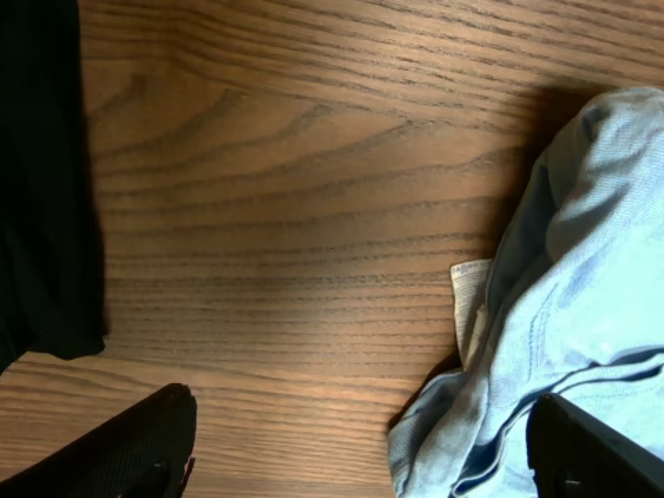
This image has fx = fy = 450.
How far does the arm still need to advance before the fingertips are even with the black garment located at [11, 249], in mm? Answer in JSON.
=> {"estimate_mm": 61}
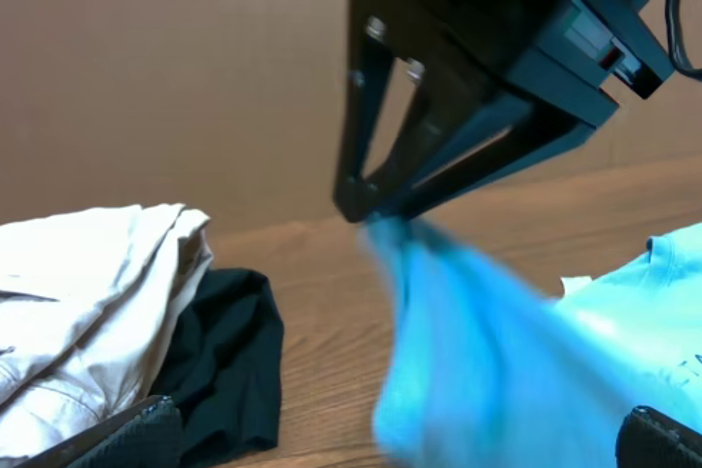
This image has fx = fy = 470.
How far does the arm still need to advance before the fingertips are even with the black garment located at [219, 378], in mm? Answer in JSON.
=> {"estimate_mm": 190}
